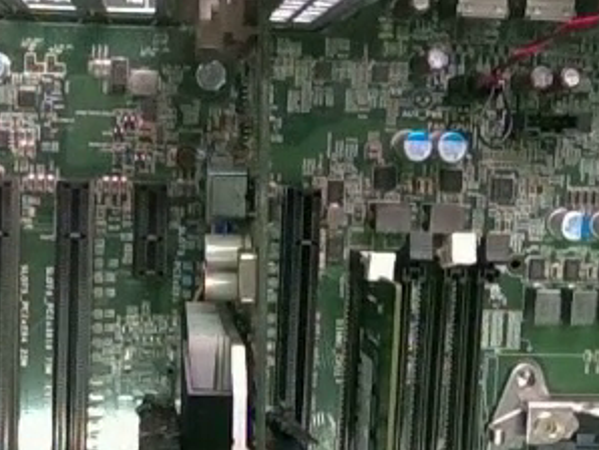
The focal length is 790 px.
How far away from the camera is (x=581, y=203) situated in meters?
0.238

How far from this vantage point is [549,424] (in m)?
0.237

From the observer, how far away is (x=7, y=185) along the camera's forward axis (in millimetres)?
199

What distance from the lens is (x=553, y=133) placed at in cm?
23.3

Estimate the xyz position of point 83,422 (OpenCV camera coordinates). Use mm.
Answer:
(-60, 55, 216)

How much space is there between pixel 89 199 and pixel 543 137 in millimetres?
128

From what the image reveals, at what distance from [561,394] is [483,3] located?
11.4cm

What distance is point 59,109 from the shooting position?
20.7cm

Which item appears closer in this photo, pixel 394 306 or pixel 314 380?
pixel 394 306

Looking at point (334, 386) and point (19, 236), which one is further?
point (334, 386)

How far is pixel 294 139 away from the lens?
220 mm

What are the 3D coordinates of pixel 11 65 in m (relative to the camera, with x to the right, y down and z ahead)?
(-0.078, -0.043, 0.204)

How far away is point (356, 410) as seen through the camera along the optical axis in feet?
0.756

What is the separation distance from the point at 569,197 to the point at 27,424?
0.165 m

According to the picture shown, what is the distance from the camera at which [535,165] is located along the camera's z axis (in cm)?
23.4

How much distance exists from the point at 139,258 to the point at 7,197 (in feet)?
0.126

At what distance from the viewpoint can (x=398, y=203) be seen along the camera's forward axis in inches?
8.91

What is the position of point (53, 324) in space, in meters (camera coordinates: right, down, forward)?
(-0.068, 0.028, 0.212)

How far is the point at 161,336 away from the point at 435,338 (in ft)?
0.251

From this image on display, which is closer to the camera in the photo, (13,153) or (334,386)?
(13,153)
